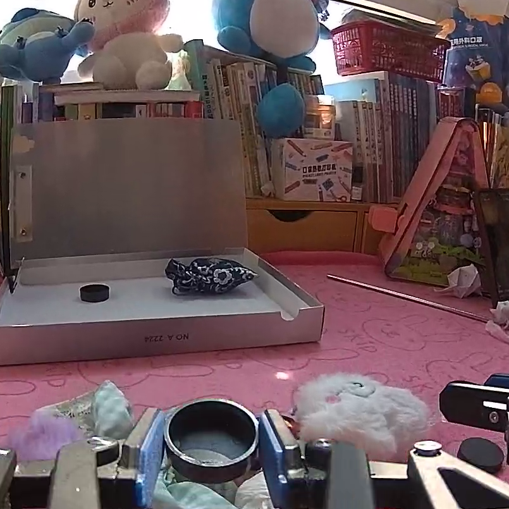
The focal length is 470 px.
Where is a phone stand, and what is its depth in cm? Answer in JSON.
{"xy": [504, 248], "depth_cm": 54.3}
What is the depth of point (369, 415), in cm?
25.5
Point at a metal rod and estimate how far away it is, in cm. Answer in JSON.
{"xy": [402, 296], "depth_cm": 57.5}
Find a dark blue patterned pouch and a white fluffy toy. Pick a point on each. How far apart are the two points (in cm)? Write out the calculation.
Dark blue patterned pouch: pixel (210, 276), depth ≈ 53.9 cm
White fluffy toy: pixel (365, 412), depth ≈ 25.4 cm
Gap across the image ≈ 13.1 cm
Depth gap = 53.9 - 25.4 = 28.5 cm
Total distance = √(gap across the image² + depth gap²) = √(13.1² + 28.5²) = 31.4 cm
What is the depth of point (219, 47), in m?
0.663
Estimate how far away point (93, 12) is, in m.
0.618
